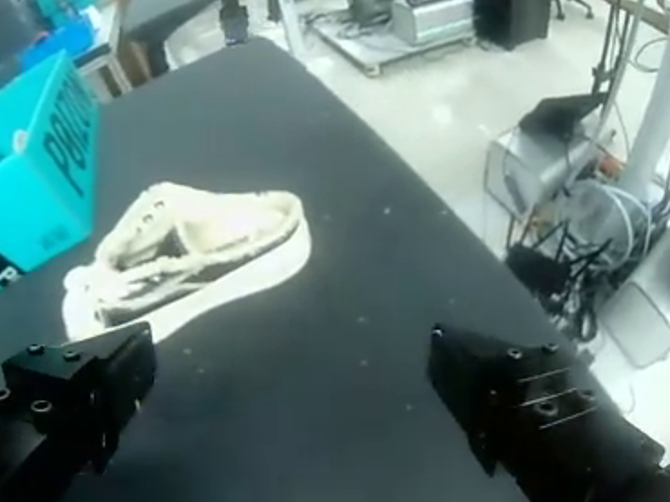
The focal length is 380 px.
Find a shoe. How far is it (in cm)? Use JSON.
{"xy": [180, 238], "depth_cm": 34.9}
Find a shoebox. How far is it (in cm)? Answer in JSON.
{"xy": [8, 198], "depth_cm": 37.0}
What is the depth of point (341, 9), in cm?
242.0
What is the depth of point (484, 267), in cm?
30.9
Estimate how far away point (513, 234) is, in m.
0.99
